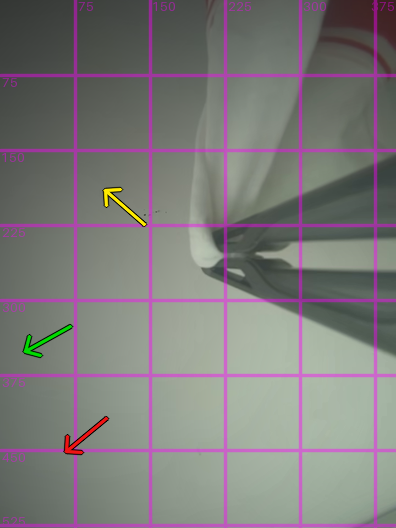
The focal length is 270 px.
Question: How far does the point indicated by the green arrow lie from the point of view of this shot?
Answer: roughly 416 mm

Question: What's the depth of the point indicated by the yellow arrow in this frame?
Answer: roughly 451 mm

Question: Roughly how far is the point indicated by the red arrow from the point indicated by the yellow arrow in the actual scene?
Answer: roughly 429 mm

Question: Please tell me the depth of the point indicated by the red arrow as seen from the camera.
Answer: roughly 432 mm

